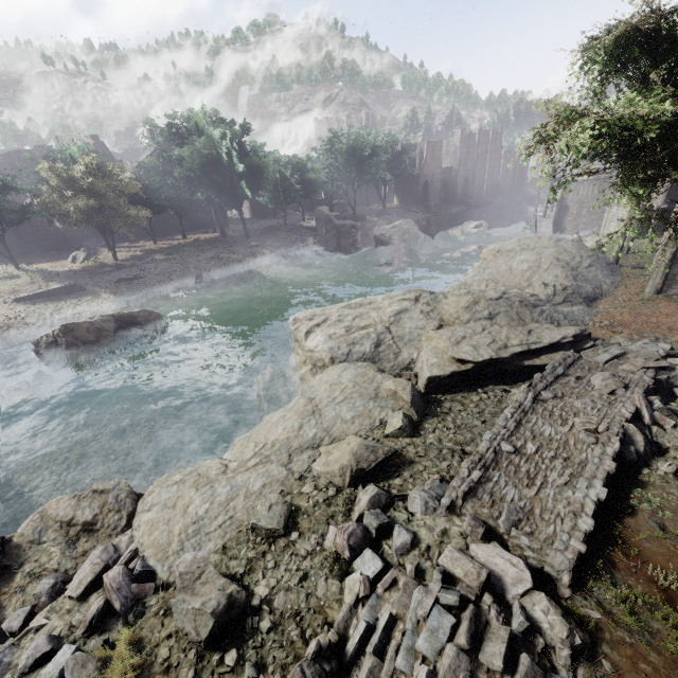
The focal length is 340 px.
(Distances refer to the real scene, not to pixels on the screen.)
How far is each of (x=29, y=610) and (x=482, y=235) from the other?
47651 millimetres

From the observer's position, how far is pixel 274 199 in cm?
4181

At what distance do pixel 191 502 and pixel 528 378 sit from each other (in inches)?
381

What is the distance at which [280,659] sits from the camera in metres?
4.49

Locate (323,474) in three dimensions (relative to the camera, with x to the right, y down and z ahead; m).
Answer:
(-0.34, 2.95, 7.40)

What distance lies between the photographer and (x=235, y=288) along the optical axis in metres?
27.7

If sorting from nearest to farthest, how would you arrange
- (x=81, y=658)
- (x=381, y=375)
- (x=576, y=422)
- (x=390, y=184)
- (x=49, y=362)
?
1. (x=81, y=658)
2. (x=576, y=422)
3. (x=381, y=375)
4. (x=49, y=362)
5. (x=390, y=184)

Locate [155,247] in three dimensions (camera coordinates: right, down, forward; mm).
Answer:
(-19587, -9765, 36125)

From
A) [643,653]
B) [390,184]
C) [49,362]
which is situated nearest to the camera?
[643,653]

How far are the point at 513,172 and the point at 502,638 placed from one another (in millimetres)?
88363

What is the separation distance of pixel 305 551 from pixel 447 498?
2626mm

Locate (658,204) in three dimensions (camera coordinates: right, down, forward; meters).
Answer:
(22.79, -9.56, 24.19)

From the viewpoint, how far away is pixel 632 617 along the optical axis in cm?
432

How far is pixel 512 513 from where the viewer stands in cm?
565

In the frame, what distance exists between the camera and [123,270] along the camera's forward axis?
28.3 meters

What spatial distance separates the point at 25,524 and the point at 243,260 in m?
28.3

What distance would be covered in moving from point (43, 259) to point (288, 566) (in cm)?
3921

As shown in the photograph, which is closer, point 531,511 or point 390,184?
point 531,511

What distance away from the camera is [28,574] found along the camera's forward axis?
6742mm

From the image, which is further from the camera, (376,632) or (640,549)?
(640,549)

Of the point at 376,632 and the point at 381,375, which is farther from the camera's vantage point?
the point at 381,375

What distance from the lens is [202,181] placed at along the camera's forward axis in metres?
36.0

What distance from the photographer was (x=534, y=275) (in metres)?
17.1
